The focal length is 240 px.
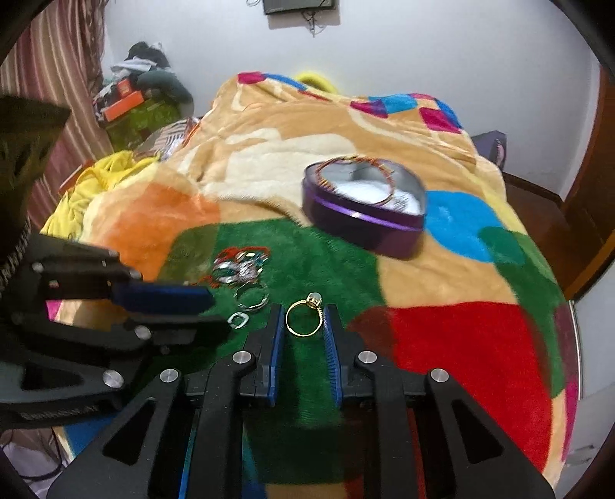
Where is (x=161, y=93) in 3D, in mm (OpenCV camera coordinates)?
(-975, -1133, 1166)

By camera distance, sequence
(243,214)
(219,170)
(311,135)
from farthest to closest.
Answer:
(311,135) > (219,170) > (243,214)

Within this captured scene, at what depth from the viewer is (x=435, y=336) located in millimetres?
108

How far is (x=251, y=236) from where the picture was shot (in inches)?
7.06

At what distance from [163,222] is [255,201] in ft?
0.271

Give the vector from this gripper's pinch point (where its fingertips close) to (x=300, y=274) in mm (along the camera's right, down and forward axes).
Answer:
(-1, -24, 20)

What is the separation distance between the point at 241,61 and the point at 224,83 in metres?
0.834

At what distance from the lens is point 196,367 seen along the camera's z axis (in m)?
0.106

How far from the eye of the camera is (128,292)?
9.7 cm

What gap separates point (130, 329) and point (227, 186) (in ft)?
0.628

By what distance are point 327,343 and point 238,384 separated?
45 mm

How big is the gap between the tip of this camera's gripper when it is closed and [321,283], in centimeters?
2.6

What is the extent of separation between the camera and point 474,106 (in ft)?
2.981

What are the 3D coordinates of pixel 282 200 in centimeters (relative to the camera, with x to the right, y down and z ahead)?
(-1.4, -4.4, 19.3)

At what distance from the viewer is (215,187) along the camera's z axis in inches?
9.31

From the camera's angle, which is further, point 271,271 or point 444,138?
point 444,138

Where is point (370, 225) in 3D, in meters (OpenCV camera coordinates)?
(0.045, -0.018, 0.146)

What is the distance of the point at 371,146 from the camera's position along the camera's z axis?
0.279 meters

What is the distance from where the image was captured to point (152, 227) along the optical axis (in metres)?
0.160

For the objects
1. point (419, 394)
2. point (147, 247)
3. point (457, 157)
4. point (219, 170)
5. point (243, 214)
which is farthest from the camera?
point (457, 157)

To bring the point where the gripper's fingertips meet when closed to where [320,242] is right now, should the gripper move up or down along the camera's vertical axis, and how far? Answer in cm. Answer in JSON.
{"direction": "up", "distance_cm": 4.4}

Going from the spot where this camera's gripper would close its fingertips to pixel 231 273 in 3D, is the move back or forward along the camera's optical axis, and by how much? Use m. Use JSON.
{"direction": "forward", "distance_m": 0.023}

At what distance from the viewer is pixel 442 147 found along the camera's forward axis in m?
0.367

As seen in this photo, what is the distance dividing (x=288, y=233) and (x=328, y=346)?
3.95 inches

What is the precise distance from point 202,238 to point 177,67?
6.131 feet

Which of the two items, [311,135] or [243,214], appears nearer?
[243,214]

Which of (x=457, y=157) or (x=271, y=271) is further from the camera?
(x=457, y=157)
